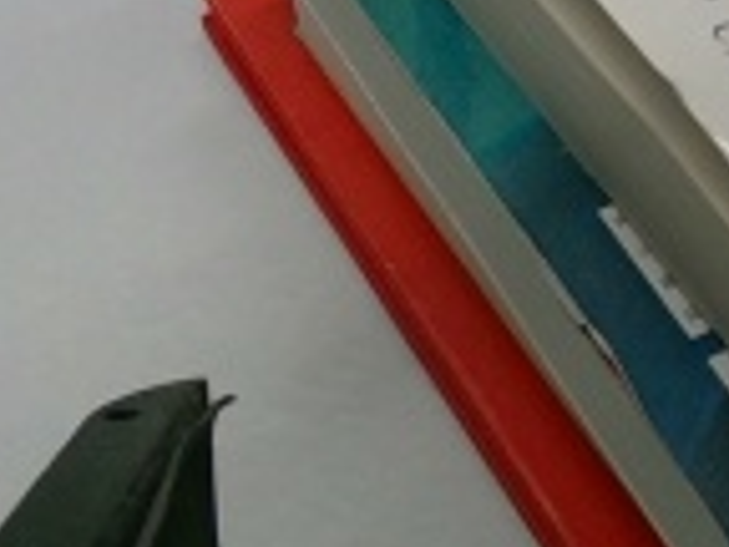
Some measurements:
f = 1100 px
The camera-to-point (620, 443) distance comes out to 0.128 meters.
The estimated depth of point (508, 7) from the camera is 0.139 meters.
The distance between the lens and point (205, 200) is 0.202 meters.
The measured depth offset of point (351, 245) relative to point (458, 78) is 0.039 meters.
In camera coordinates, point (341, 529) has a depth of 0.162 meters.
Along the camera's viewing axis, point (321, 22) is 0.181 meters out.
